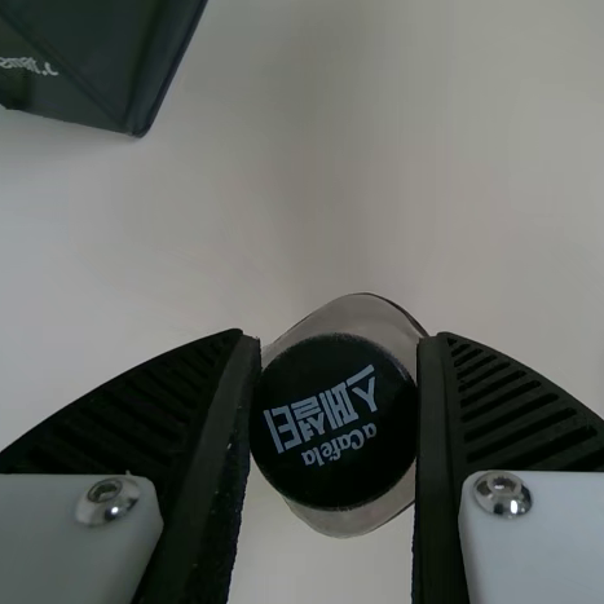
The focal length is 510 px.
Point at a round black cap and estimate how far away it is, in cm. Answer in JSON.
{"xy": [335, 402], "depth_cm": 11.2}
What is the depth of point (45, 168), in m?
0.39
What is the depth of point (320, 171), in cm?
35.7
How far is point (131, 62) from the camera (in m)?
0.36
